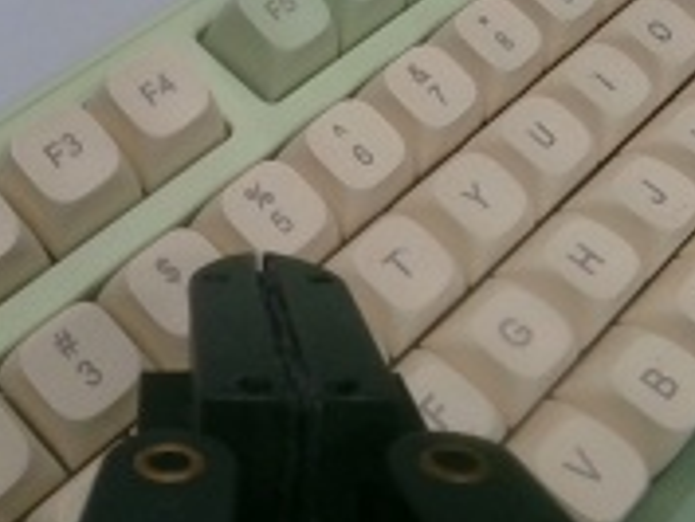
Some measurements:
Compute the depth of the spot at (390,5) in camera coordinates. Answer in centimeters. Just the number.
16.4
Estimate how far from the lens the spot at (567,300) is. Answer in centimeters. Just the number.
14.0
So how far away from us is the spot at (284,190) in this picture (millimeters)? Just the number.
133
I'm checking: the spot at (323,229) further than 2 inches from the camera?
Yes
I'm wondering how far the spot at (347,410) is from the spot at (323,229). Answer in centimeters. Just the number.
5.9
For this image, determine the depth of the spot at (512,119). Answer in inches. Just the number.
6.1
